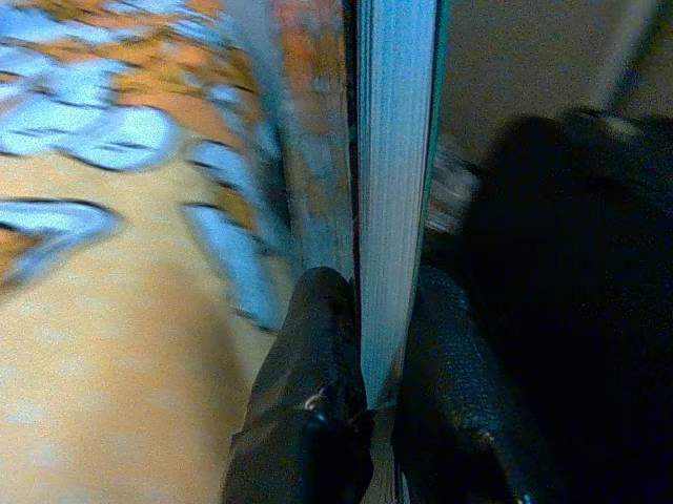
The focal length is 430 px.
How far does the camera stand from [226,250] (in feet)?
1.12

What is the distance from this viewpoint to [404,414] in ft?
0.22

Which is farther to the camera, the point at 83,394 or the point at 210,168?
the point at 210,168

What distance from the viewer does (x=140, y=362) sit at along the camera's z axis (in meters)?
0.23

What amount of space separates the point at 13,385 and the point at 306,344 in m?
0.22

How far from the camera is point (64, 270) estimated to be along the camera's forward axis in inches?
10.33

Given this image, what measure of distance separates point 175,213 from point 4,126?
239mm

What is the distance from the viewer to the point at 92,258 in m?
0.27

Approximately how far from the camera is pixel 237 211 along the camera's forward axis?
15.49 inches

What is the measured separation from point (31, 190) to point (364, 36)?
0.36 metres

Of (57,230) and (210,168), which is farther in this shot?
(210,168)

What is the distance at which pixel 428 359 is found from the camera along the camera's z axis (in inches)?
2.44

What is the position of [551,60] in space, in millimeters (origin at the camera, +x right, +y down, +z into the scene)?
(400, -356, 793)

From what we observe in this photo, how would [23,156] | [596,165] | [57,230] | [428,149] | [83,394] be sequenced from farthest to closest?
[596,165], [23,156], [57,230], [83,394], [428,149]

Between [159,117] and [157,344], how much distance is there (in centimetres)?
31.1

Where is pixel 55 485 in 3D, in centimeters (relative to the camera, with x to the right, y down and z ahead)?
(-12.2, 10.2, 18.4)

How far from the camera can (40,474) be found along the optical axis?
0.608ft

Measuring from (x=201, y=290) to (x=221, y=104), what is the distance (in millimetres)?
360

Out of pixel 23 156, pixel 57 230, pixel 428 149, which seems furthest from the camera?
pixel 23 156

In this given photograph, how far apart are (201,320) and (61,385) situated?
83mm

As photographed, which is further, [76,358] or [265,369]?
[76,358]

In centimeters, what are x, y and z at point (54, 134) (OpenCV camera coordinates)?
(-27.2, -11.1, 40.5)

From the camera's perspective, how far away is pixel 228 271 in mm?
324
